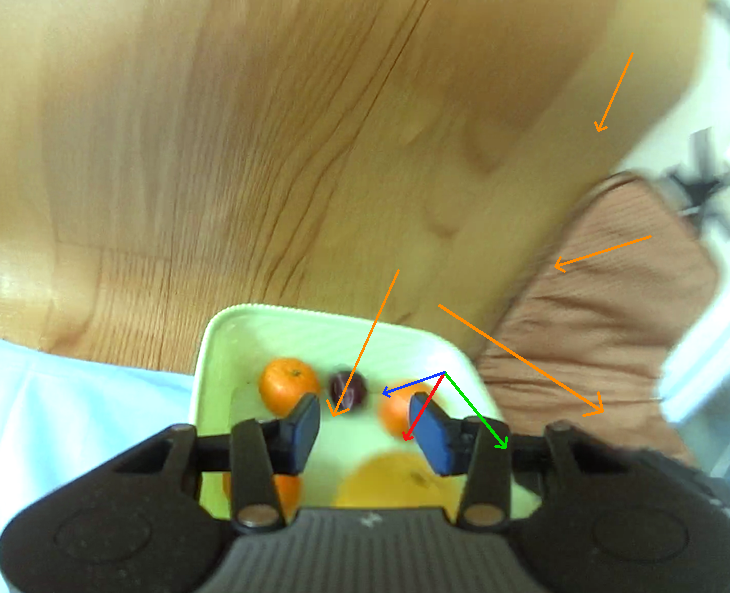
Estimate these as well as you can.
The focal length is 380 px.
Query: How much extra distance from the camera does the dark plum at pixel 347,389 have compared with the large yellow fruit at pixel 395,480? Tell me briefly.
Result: About 78 mm further away.
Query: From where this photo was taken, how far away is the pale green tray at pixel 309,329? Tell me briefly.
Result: Approximately 238 mm.
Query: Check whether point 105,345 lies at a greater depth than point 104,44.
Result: yes
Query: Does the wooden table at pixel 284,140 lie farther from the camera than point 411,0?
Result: yes
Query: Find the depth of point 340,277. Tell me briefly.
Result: Close to 255 mm.
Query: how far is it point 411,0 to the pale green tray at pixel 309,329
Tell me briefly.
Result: Estimated: 195 mm.
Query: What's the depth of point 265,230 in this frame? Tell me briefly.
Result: 219 mm from the camera.
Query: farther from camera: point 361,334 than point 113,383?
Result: yes
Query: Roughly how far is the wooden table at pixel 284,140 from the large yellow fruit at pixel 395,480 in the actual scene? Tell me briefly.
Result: 170 mm
